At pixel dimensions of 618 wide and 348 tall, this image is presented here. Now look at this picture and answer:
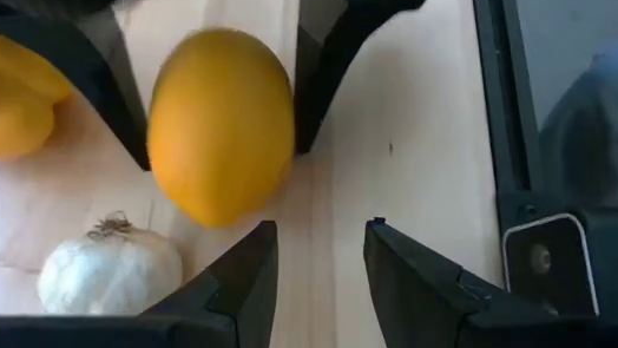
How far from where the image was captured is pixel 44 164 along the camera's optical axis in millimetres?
183

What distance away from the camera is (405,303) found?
0.079 metres

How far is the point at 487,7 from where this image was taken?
0.624 ft

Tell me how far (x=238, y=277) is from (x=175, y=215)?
0.112m

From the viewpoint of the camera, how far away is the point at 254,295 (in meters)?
0.069

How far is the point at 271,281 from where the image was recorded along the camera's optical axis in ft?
0.294

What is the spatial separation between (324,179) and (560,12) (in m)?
0.148

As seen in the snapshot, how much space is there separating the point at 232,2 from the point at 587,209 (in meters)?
0.184

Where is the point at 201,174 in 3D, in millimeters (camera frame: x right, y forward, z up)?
(-36, 125, 0)

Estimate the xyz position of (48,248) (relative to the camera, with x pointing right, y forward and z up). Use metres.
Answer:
(-0.121, 0.170, -0.035)

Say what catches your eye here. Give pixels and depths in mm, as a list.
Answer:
- garlic [107, 278]: 121 mm
- lemon [219, 125]: 124 mm

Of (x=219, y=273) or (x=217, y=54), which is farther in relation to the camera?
(x=217, y=54)

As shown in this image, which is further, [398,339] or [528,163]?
[528,163]

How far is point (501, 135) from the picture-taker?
17.0 cm

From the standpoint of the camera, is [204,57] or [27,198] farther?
[27,198]

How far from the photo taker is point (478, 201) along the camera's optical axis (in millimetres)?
164

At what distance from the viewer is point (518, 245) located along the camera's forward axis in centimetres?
13.8
